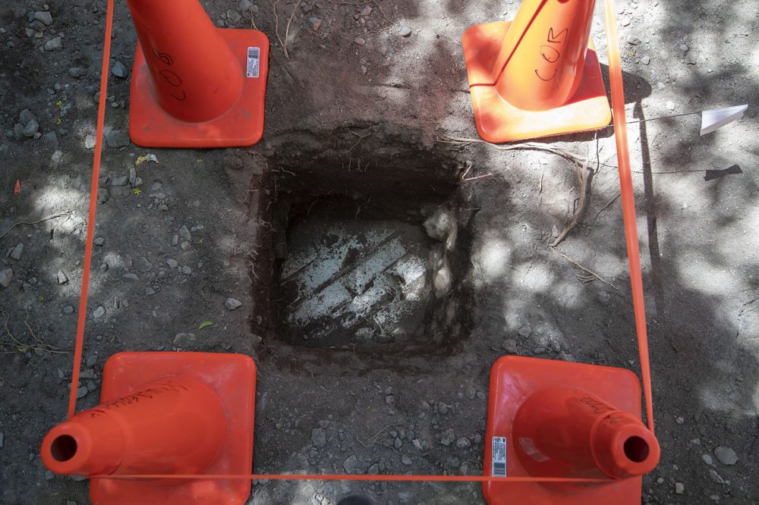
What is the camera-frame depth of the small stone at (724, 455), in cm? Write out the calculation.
Edge pixels: (715, 455), (737, 455)
Physical span across the view: about 10.0 cm
Apparent span = 737 - 715 = 22 px
Focal length: about 500 px
Distance from the camera = focal length * physical span / apparent span = 500 * 10.0 / 22 = 227.3 cm
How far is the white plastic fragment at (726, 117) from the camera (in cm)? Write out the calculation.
Edge pixels: (701, 123), (747, 107)
Physical span across the view: about 22.3 cm
Apparent span = sqrt((747 - 701)^2 + (123 - 107)^2) = 49 px
Distance from the camera = focal length * physical span / apparent span = 500 * 22.3 / 49 = 227.6 cm
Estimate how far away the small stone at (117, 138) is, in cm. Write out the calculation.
Edge pixels: (105, 140), (130, 140)
Physical span across the view: about 12.0 cm
Apparent span = 130 - 105 = 25 px
Distance from the camera = focal length * physical span / apparent span = 500 * 12.0 / 25 = 240.0 cm
